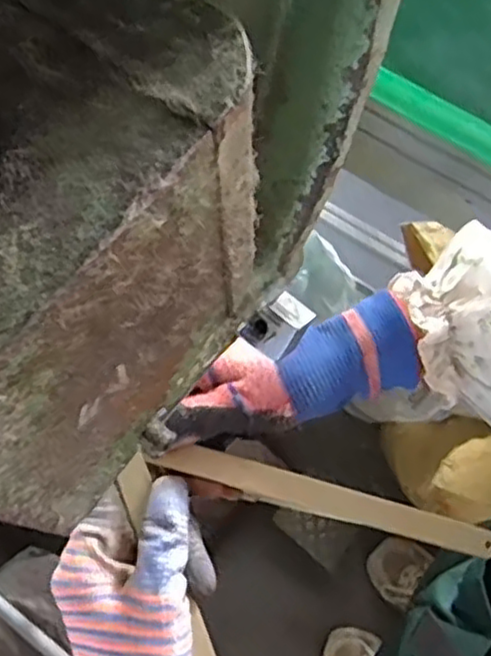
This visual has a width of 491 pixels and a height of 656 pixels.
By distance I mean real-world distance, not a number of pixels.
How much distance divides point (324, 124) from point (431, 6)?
2.470 feet

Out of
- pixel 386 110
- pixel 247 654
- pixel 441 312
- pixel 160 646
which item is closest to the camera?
pixel 160 646

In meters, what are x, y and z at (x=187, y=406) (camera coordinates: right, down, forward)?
(-0.029, 0.039, 0.364)

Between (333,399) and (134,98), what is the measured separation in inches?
10.63

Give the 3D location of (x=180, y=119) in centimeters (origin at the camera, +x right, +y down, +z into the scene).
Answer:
(-1.2, -3.8, 12.7)

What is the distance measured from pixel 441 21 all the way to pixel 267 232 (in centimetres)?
73.5

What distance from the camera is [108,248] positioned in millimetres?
121

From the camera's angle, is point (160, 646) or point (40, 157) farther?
point (160, 646)

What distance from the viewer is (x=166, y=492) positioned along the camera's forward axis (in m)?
0.36

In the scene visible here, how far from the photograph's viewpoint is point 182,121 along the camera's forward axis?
126 millimetres

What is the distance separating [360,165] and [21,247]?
2.910 ft

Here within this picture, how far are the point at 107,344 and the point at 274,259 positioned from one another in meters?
0.11

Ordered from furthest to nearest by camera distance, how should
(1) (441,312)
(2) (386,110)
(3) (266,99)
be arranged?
(2) (386,110), (1) (441,312), (3) (266,99)

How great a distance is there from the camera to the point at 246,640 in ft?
4.56

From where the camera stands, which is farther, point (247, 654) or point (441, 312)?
point (247, 654)

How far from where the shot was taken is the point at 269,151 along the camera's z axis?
22.9cm

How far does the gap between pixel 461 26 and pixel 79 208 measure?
86.6 centimetres

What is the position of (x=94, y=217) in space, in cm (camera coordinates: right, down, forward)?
(-2.6, -1.9, 12.1)

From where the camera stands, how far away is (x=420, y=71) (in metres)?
0.85

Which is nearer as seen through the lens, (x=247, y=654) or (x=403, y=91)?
(x=403, y=91)

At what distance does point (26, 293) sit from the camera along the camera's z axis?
117mm

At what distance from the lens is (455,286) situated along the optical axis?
0.37 m

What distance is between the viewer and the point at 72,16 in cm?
13.4
